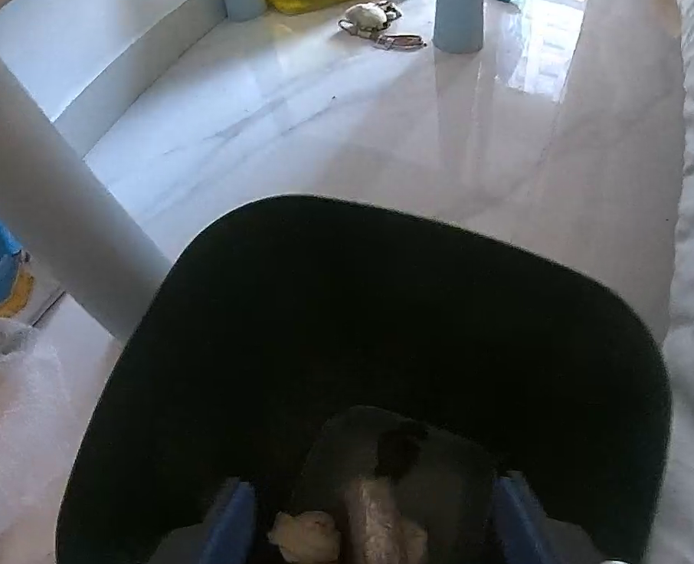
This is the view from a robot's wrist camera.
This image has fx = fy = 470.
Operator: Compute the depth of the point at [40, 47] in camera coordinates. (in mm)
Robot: 568mm
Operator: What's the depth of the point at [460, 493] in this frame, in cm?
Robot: 37.5cm
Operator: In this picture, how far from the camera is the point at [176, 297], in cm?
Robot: 20.1cm
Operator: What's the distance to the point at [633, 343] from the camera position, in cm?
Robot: 16.2cm
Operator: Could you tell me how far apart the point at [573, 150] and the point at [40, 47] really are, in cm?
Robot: 81.6cm
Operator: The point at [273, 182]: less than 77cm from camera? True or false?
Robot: true
